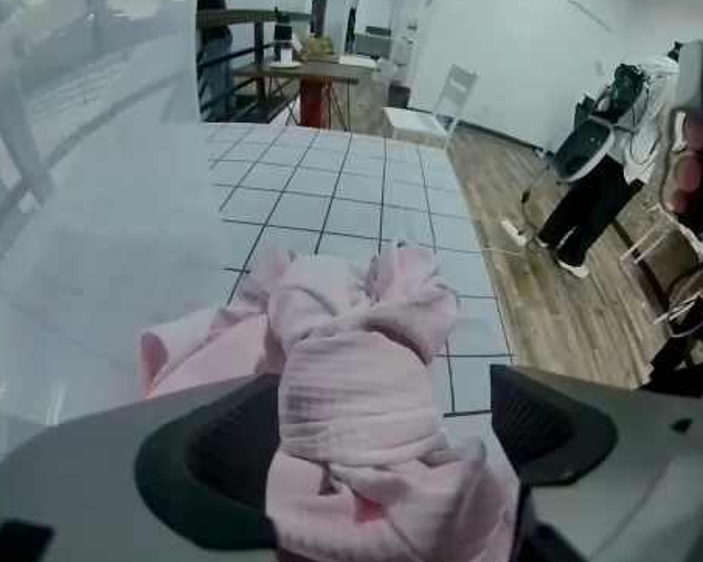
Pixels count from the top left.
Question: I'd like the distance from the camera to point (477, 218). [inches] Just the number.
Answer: 57.2

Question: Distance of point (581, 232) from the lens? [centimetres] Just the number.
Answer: 104.9

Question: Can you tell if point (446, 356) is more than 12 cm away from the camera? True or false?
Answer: true

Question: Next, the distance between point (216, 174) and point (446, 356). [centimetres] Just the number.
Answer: 38.1

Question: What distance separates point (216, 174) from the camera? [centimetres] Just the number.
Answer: 31.0

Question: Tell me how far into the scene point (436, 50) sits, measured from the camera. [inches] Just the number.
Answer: 71.1

